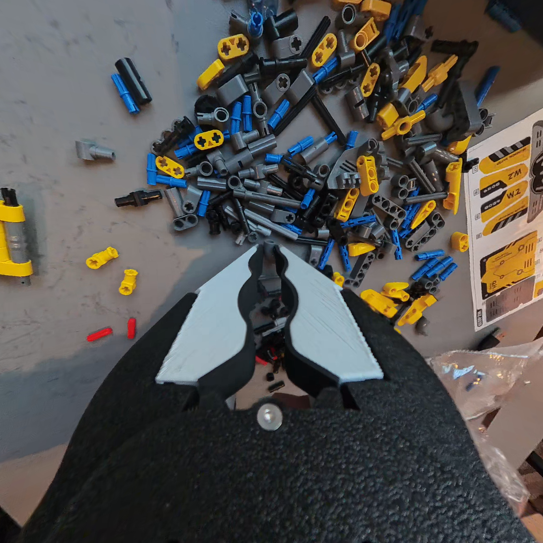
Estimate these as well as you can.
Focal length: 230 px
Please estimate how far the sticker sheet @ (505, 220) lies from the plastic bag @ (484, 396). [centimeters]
18 cm

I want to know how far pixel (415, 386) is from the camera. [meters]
0.06 m

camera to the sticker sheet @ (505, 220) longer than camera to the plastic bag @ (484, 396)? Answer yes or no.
no

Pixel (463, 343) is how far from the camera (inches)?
10 in

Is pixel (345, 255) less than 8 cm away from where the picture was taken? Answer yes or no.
no

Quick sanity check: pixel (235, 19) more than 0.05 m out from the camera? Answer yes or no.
yes

